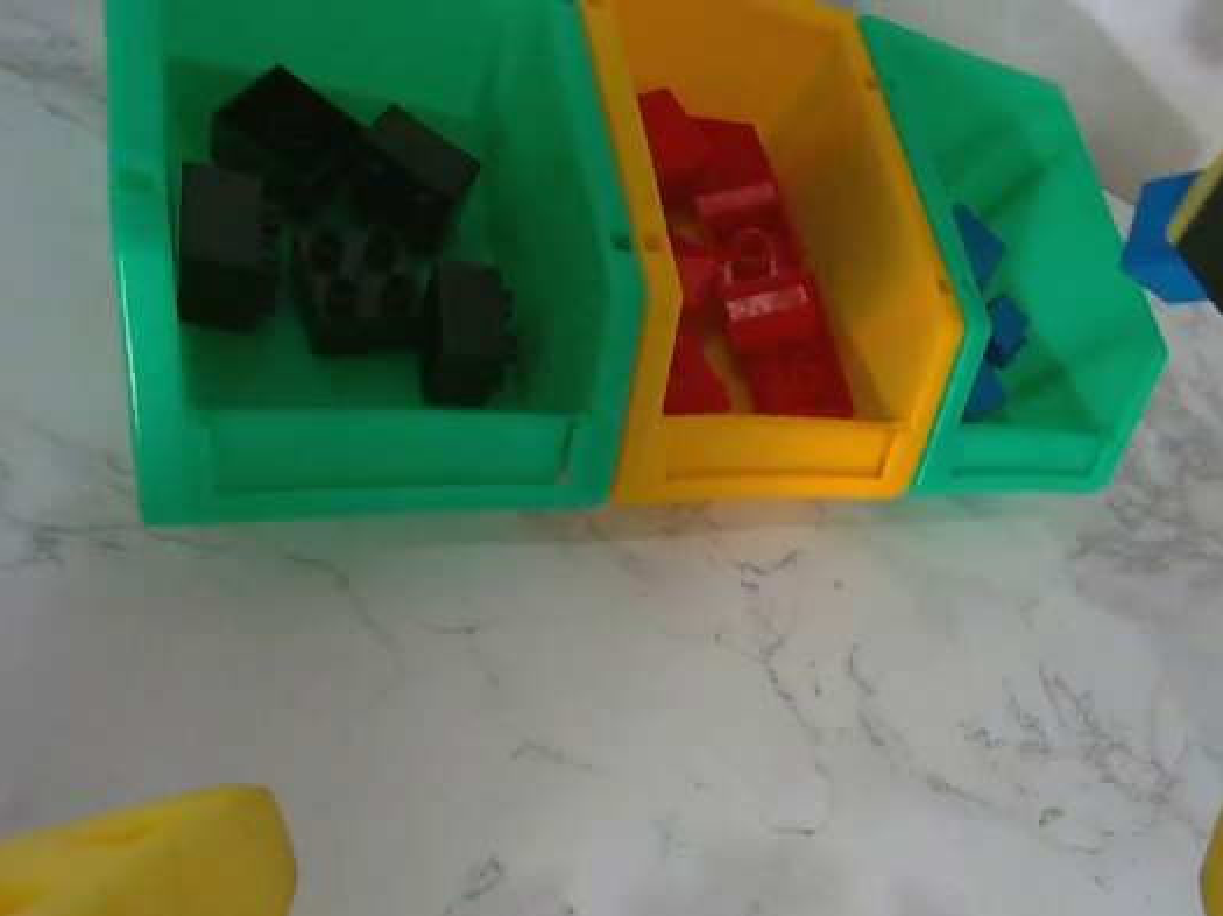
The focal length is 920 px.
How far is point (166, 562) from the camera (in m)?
0.238
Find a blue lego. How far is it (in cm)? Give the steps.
Pixel: (1151, 257)
Opposite edges: (1158, 180), (1167, 301)
Span in pixels = √((1167 - 1158)² + (301 - 180)²) = 121 px
Real span ≈ 3.8 cm
Distance from the camera = focal length · real span / span in pixels = 920 · 3.8 / 121 = 28.9 cm
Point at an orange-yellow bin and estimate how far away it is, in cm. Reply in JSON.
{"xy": [774, 64], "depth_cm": 34.5}
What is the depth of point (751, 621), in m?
0.325
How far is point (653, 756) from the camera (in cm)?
28.8
